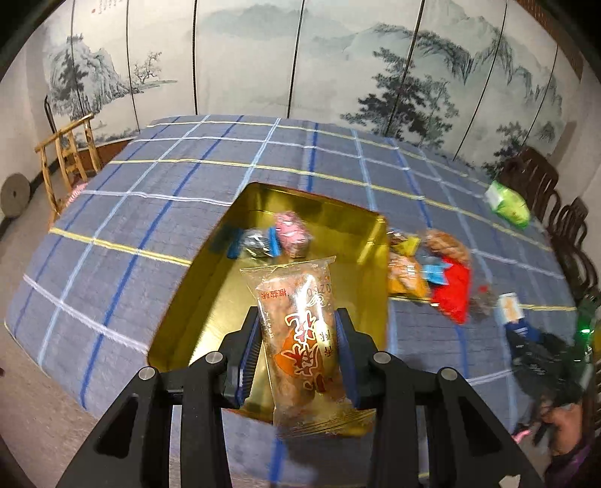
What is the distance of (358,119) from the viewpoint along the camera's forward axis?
957 mm

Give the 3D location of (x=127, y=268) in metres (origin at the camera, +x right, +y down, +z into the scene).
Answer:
(-0.212, 0.016, 0.228)

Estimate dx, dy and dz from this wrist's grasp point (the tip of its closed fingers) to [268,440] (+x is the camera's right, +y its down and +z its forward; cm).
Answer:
(-2.6, 12.1, 1.7)

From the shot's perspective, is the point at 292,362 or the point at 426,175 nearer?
the point at 292,362

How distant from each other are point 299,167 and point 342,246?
0.187m

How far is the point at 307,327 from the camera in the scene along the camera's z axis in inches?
4.09

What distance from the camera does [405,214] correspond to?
0.349 metres

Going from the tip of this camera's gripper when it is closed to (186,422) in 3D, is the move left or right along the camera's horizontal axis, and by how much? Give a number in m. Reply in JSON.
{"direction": "left", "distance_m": 0.031}

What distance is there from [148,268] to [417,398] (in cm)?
28.1

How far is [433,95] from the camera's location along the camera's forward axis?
30.73 inches

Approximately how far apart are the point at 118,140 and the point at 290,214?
1.672 meters

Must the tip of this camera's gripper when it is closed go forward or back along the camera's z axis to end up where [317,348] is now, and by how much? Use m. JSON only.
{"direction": "back", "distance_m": 0.030}

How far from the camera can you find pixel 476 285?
10.87 inches

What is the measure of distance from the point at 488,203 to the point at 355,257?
487 mm

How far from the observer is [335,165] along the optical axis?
16.24 inches

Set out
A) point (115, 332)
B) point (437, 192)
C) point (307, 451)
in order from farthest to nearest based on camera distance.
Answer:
point (437, 192), point (115, 332), point (307, 451)

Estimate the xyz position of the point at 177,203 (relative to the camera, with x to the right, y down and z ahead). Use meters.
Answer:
(-0.180, -0.078, 0.304)

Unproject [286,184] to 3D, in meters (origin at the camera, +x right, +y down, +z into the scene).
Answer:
(-0.020, -0.113, 0.355)

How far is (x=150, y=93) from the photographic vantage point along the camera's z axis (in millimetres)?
861

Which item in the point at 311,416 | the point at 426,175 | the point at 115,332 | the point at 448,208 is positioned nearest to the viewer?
the point at 311,416

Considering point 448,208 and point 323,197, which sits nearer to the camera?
point 323,197

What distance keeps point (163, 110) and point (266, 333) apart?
4.690 feet

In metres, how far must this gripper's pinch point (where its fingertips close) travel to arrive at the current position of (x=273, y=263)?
0.132

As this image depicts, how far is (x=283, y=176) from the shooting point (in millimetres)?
369

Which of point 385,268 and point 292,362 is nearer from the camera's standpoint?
point 292,362

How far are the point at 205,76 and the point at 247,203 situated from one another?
1.050 metres

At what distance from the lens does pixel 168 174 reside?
0.349 metres
